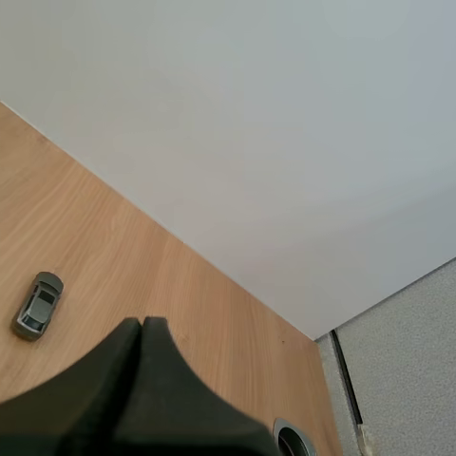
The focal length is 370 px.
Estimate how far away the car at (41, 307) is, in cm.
28.9
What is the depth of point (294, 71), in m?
0.41
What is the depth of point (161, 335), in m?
0.10
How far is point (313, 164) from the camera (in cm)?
46.0
